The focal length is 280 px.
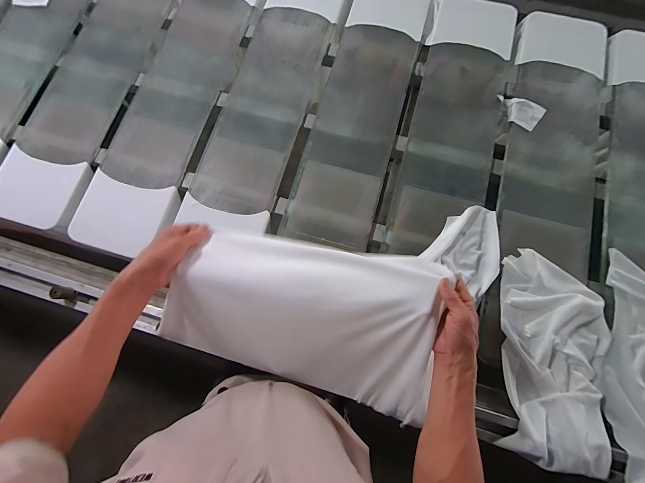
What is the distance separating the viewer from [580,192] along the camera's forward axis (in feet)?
1.98

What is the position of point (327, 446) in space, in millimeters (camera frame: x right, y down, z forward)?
(6, 222, 299)

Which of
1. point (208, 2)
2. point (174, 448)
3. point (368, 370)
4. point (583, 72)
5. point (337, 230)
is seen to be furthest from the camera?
point (208, 2)

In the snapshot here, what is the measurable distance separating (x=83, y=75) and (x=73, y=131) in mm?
152

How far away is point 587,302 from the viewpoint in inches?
21.01

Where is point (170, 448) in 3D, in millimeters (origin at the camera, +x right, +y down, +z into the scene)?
(-134, 183, 244)

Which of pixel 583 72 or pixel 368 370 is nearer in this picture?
pixel 368 370

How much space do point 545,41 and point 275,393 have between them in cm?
101.7

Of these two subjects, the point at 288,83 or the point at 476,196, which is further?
the point at 288,83

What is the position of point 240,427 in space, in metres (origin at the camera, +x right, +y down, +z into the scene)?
(-0.090, 0.205, 0.305)

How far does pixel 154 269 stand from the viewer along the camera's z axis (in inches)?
15.67

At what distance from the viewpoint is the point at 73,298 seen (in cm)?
55.8

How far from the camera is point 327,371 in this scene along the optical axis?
19.54 inches

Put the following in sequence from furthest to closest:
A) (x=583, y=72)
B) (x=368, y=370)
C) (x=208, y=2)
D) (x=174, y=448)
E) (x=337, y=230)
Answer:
(x=208, y=2) → (x=583, y=72) → (x=337, y=230) → (x=368, y=370) → (x=174, y=448)

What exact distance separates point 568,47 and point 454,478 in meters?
0.97

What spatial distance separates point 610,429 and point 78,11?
157.7cm

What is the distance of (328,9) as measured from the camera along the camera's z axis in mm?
747

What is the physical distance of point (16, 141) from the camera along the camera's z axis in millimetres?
672

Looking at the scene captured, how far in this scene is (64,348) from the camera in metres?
0.34

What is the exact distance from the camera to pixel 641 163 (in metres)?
0.62

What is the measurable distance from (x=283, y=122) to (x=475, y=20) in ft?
1.89

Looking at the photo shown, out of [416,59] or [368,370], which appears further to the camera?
[416,59]

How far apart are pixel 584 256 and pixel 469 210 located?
0.26 metres
